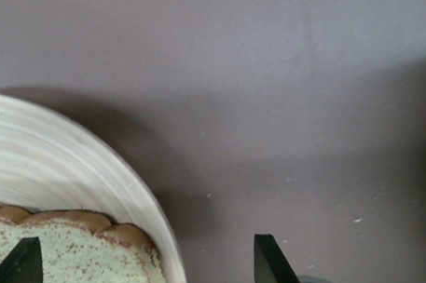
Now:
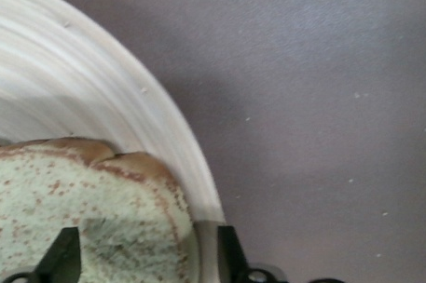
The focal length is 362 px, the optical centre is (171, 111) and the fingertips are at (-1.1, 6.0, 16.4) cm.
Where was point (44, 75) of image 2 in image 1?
[64, 169]
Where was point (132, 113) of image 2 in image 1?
[124, 198]
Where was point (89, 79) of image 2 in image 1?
[95, 174]
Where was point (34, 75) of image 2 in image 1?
[57, 168]
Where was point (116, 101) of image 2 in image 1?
[113, 190]
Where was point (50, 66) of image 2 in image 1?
[69, 164]
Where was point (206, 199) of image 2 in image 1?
[172, 258]
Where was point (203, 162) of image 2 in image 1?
[170, 234]
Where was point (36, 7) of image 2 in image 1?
[61, 129]
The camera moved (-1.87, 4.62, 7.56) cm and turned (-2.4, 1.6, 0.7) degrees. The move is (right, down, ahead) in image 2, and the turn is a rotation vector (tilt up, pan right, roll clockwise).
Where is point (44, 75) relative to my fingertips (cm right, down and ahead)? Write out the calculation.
Match in image 1: (64, 169)
Lens distortion: small
Without the rotation = (64, 169) rotated by (2.4, -1.6, -0.7) degrees = (54, 155)
Shift in y = 155 - 75 = 80 px
Pixels from centre = 155 - 111 = 44 px
Depth = (focal length * move down - pixels from centre * move ahead) / shift = (362 * 4.62 - 44 * 7.56) / 80 = (1672.44 - 332.64) / 80 = 1339.8 / 80 = 16.7 cm
Right of the camera = (x - centre x) * depth / focal length = (44 - 171) * 16.7 / 362 = -5.9 cm
Down from the camera = (y - centre y) * depth / focal length = (75 - 111) * 16.7 / 362 = -1.7 cm
From the fingertips = (right, down, depth) - fingertips = (-5.9, -1.7, 16.7) - (-1.1, 6.0, 16.4) = (-4.8, -7.7, 0.3) cm
Between the fingers? no
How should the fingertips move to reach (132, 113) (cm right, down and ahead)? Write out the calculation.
Match in image 1: (124, 198)
Lens distortion: small
Without the rotation = (124, 198) rotated by (2.4, -1.6, -0.7) degrees = (115, 183)
Shift in y = 183 - 113 = 70 px
Pixels from centre = 183 - 111 = 72 px
Depth = (focal length * move down - pixels from centre * move ahead) / shift = (362 * 4.62 - 72 * 7.56) / 70 = (1672.44 - 544.32) / 70 = 1128.12 / 70 = 16.1 cm
Right of the camera = (x - centre x) * depth / focal length = (132 - 171) * 16.1 / 362 = -1.7 cm
Down from the camera = (y - centre y) * depth / focal length = (113 - 111) * 16.1 / 362 = 0.1 cm
From the fingertips = (right, down, depth) - fingertips = (-1.7, 0.1, 16.1) - (-1.1, 6.0, 16.4) = (-0.6, -5.9, -0.3) cm
Between the fingers? no
